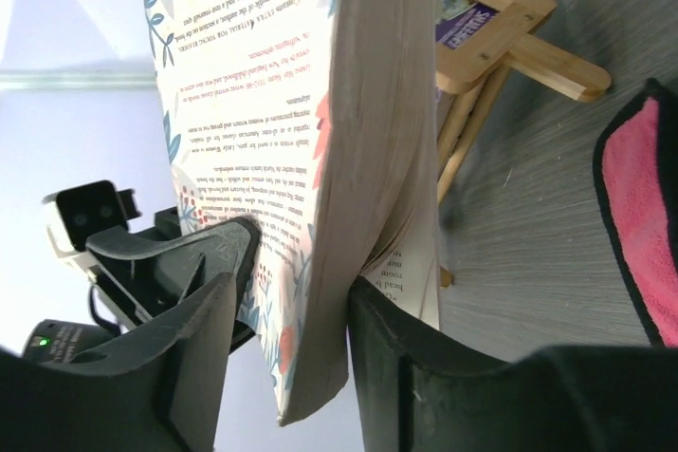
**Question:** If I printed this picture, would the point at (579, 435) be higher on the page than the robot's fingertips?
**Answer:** no

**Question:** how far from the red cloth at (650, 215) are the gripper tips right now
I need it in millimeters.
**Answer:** 245 millimeters

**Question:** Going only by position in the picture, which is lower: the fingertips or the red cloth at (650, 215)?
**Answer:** the fingertips

